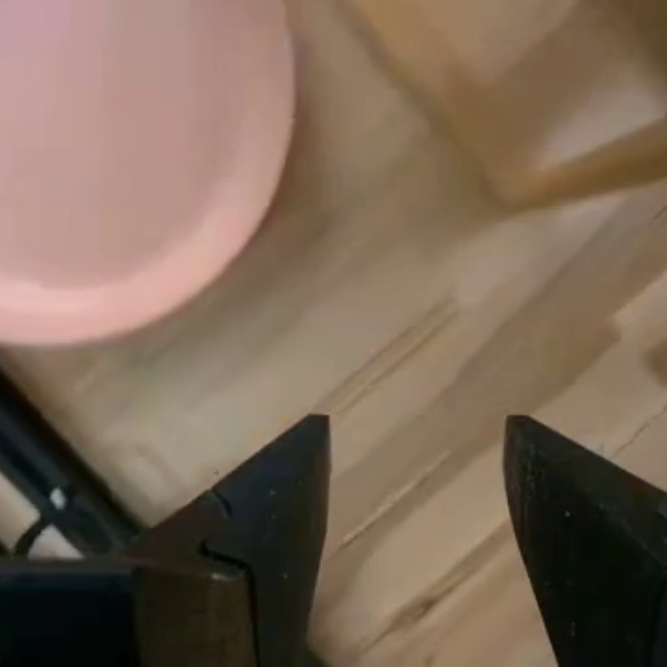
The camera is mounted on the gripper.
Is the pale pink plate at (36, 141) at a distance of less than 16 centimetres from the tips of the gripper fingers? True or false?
false

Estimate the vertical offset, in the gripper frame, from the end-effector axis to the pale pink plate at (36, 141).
up: 4.8 centimetres

